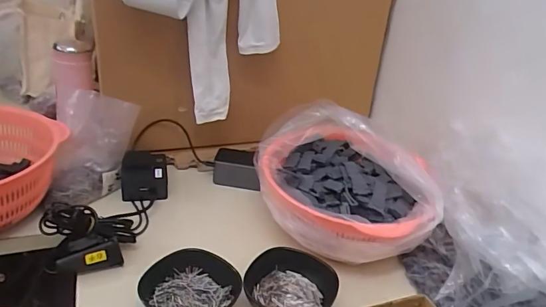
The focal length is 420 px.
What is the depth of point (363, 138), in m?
0.562
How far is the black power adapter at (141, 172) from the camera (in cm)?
70.7
